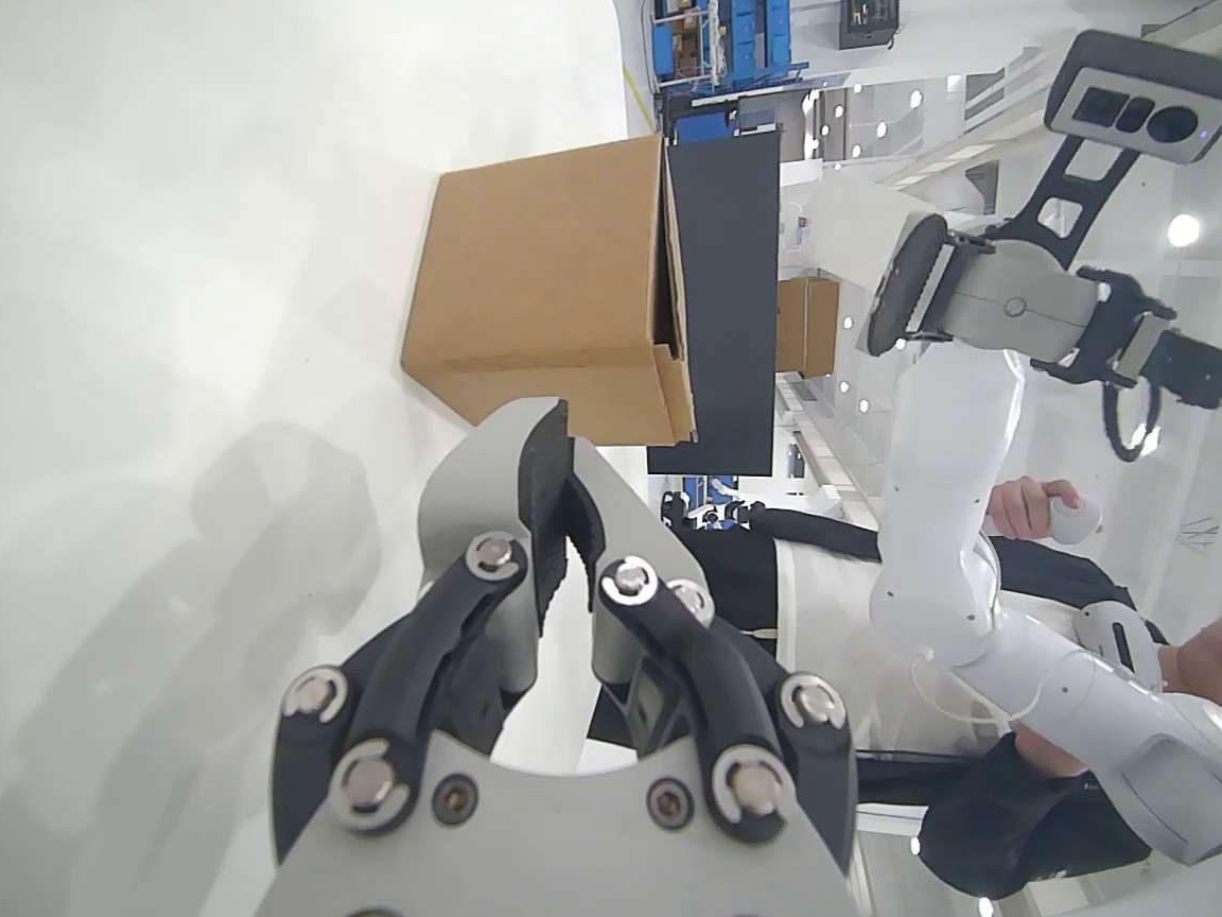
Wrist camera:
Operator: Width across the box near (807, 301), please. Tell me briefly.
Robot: Edge to edge, the box near (807, 301) spans 13 centimetres.
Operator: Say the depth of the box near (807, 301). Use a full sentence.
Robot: The distance between the camera and the box near (807, 301) comes out to 113 centimetres.
